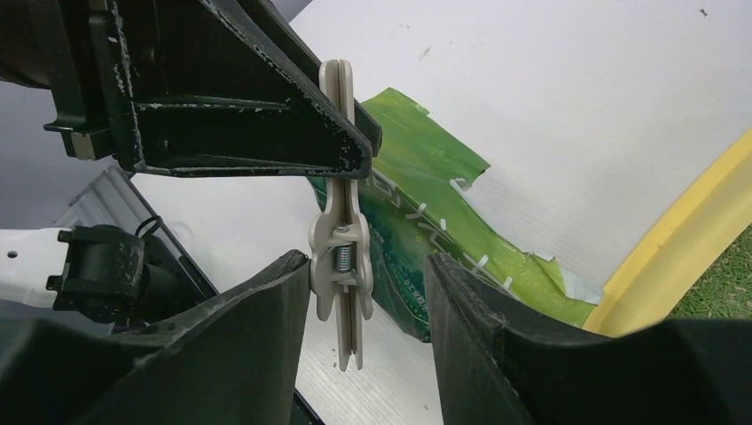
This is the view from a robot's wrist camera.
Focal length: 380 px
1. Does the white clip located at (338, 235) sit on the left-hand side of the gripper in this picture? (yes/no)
yes
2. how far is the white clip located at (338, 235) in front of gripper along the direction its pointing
0.7 centimetres
